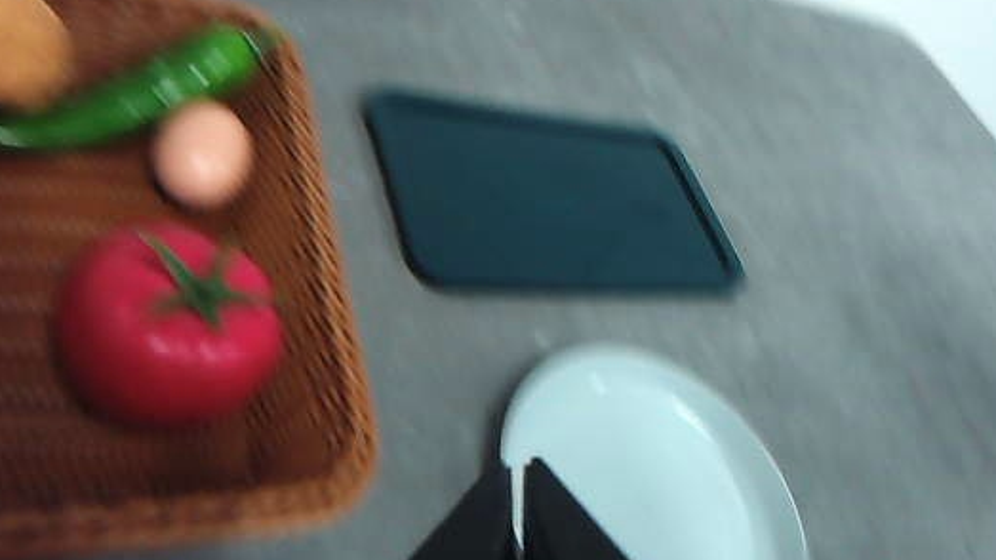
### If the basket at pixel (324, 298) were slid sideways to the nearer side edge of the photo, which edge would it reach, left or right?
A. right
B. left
B

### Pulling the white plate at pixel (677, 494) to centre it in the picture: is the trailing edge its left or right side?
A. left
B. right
B

